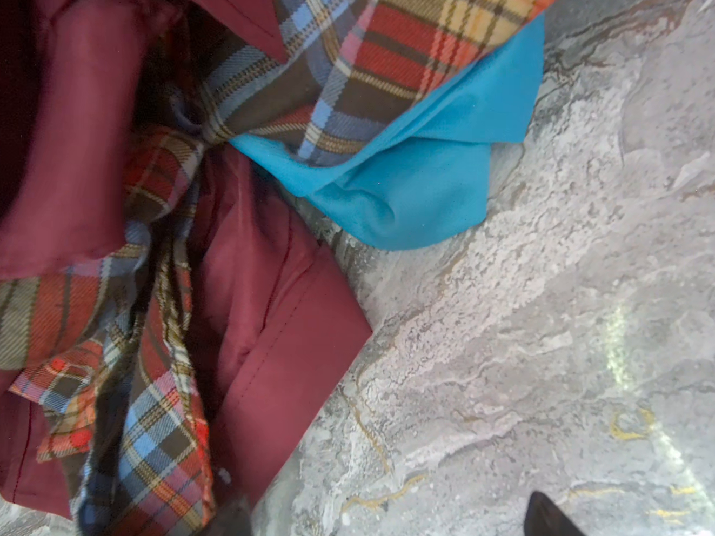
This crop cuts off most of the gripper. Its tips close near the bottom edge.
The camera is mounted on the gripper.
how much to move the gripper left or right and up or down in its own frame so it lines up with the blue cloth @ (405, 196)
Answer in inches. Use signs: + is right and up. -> (0.4, 2.4)
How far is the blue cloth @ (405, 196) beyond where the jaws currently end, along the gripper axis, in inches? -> 3.2
